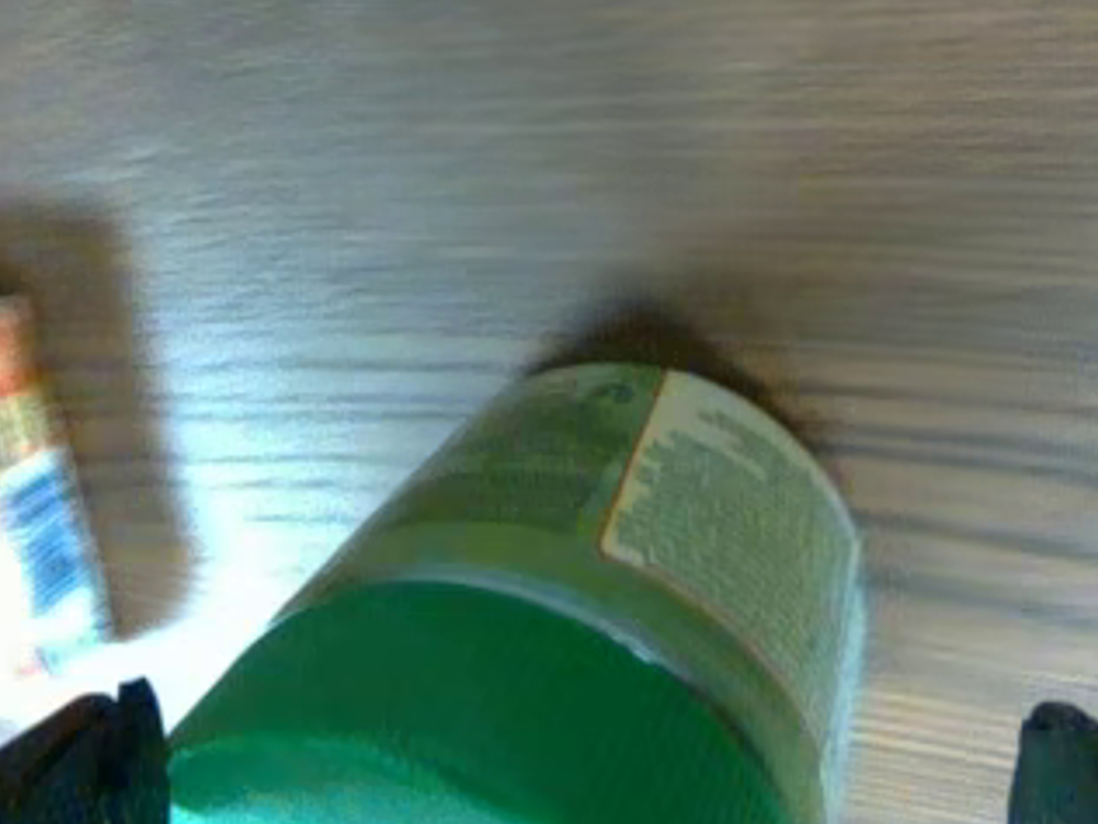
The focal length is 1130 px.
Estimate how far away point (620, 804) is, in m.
0.09
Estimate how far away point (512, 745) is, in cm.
9.2
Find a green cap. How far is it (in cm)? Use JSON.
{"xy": [481, 808], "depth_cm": 8.8}
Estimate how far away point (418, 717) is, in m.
0.09
